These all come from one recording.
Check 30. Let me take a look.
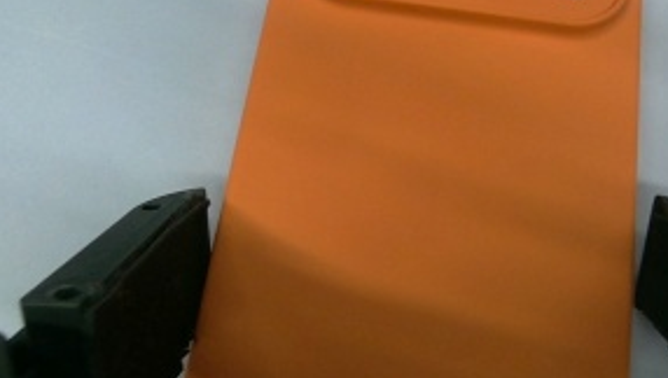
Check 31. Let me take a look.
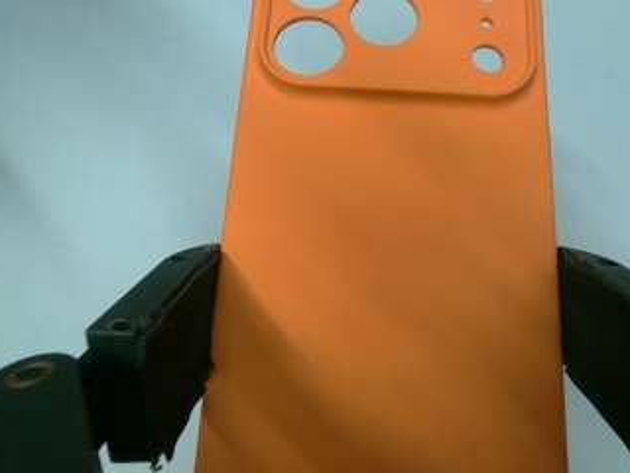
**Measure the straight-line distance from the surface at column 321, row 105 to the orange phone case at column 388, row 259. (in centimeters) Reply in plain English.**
Best guess: 3.6 centimeters.

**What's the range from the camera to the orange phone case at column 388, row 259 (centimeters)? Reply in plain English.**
I'd say 8.5 centimeters.

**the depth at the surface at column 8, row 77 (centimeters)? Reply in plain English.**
I'd say 21.7 centimeters.

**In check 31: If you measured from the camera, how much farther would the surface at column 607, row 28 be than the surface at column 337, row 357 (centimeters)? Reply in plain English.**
12.2 centimeters more distance.

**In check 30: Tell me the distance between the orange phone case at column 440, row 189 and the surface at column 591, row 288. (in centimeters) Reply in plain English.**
I'd say 2.8 centimeters.

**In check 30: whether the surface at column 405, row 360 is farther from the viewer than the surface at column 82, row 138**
No.

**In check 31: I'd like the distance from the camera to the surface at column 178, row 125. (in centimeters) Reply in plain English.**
Roughly 20.1 centimeters from the viewpoint.

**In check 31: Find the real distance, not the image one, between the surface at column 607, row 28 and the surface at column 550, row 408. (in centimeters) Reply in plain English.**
Just about 21.3 centimeters.

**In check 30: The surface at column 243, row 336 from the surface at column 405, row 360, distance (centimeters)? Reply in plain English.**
I'd say 2.5 centimeters.

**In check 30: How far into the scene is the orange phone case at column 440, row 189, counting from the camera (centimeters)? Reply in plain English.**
Close to 8.1 centimeters.

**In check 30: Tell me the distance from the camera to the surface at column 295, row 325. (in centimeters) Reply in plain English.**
Looks like 7.9 centimeters.

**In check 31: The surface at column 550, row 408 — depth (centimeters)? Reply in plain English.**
Depth: 7.7 centimeters.

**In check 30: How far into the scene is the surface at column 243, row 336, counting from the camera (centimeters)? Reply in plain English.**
It's 8.0 centimeters away.

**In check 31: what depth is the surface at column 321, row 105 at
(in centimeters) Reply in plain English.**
It's 9.1 centimeters away.

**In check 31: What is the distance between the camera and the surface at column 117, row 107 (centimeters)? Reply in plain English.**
Around 20.7 centimeters.

